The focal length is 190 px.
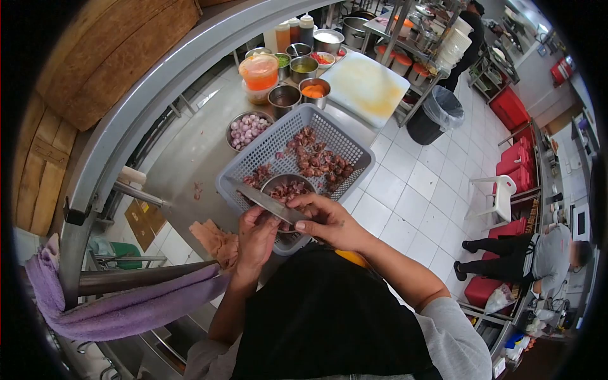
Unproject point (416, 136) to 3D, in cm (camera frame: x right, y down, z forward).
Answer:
(100.6, -58.9, 153.6)

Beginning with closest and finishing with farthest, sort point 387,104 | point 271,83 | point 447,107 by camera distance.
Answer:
point 271,83, point 387,104, point 447,107

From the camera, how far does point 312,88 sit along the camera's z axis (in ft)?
2.177

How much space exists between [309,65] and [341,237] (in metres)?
0.719

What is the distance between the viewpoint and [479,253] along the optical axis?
1288 mm

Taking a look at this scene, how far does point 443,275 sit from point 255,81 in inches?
75.17

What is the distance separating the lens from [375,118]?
691 mm

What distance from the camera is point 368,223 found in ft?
4.757

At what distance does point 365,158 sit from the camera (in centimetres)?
56.6

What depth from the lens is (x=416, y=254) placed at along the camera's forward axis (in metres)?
1.392

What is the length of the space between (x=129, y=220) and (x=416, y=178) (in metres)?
2.697

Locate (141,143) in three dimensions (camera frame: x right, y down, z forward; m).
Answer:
(-1.488, -0.506, 1.198)

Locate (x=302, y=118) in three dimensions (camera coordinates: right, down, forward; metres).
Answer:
(-0.018, -0.276, 0.618)

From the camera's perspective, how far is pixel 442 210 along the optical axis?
1.452 metres

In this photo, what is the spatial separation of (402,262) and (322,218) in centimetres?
18.5

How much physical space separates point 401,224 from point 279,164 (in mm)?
1220

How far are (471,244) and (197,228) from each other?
2095mm

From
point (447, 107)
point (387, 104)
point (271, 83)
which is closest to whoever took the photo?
point (271, 83)

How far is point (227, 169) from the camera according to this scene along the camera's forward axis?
524 millimetres

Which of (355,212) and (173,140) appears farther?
(355,212)

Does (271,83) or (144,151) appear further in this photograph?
(144,151)

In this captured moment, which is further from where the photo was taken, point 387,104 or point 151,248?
point 151,248

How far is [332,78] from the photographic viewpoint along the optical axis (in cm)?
73.2
